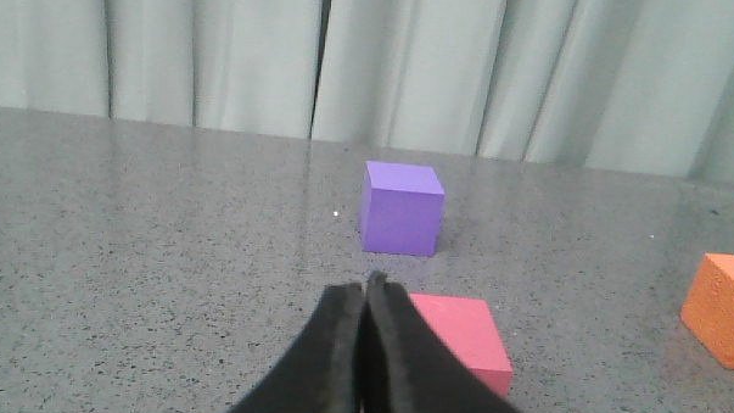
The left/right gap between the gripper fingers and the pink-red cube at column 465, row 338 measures fifty-seven millimetres to the right.
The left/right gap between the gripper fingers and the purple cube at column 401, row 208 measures thirty-seven millimetres to the right.
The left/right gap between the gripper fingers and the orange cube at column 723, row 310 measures two hundred fifty-nine millimetres to the right.
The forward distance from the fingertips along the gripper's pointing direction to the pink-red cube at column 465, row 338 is one hundred seventy-three millimetres.
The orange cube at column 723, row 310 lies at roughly four hundred twenty-eight millimetres from the camera.
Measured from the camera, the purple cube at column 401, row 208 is four hundred ninety-three millimetres away.
